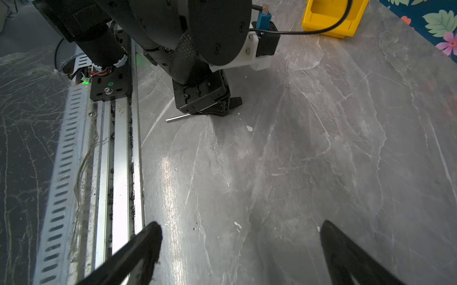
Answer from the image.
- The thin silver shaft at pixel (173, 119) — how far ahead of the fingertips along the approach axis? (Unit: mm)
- 225 millimeters.
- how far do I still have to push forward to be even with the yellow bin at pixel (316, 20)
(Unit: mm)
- 379 millimeters.
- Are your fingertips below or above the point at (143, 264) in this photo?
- The fingertips appear above the point at (143, 264) in the photo.
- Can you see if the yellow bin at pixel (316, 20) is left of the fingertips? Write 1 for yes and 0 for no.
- 0
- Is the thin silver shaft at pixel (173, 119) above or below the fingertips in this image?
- In the image, the thin silver shaft at pixel (173, 119) is above the fingertips.
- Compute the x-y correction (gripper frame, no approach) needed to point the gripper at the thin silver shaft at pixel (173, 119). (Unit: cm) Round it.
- Move 12 centimeters left and 2 centimeters down.
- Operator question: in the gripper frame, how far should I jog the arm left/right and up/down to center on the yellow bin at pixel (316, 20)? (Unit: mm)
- You'd move 186 millimeters right and 148 millimeters up.
